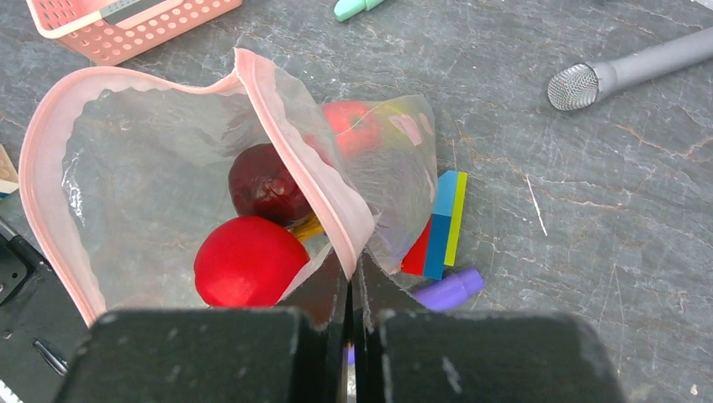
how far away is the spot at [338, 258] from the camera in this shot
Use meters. 0.114 m
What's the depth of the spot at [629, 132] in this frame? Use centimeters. 39.9 cm
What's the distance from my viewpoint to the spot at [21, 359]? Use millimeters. 393 mm
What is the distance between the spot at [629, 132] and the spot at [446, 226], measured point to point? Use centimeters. 23.9 cm
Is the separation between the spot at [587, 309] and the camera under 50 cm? Yes
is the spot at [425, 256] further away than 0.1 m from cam Yes
